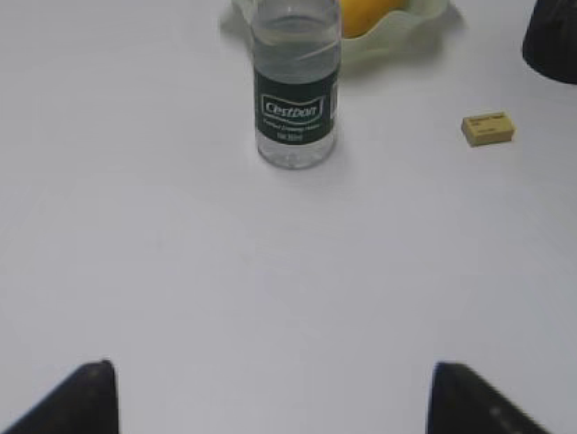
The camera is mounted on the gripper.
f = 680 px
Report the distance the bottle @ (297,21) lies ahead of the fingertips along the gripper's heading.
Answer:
about 12.6in
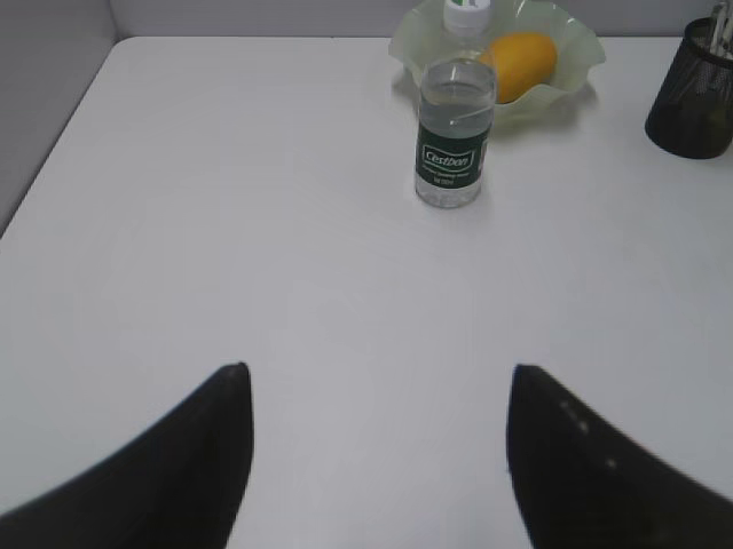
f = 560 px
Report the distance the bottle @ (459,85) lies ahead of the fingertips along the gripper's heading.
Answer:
about 12.6in
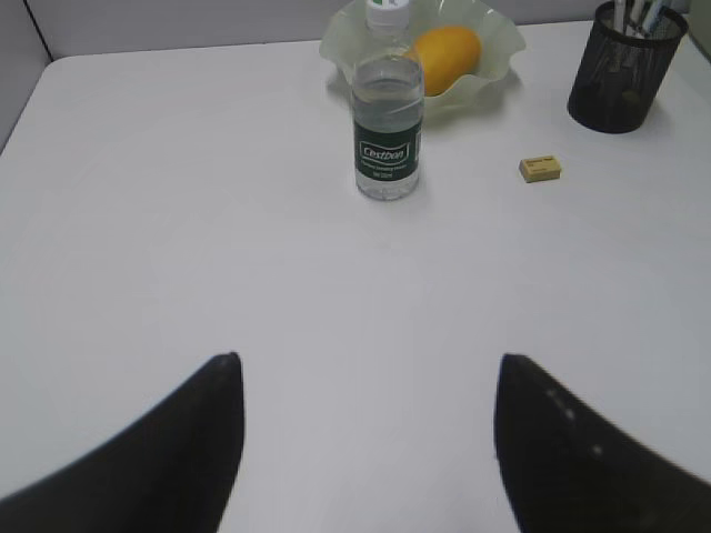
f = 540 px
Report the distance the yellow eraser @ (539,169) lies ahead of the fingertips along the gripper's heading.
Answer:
about 15.3in
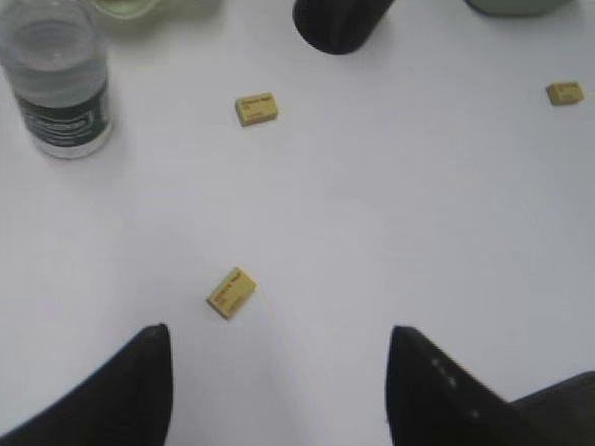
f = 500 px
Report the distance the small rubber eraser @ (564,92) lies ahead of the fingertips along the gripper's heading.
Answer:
about 14.1in
